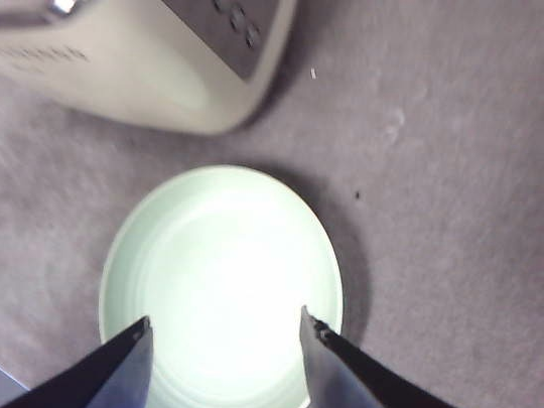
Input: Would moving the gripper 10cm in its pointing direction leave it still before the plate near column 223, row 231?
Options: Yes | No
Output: Yes
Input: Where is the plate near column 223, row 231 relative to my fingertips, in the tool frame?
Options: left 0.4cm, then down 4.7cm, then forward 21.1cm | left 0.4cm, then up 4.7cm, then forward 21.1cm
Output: left 0.4cm, then down 4.7cm, then forward 21.1cm
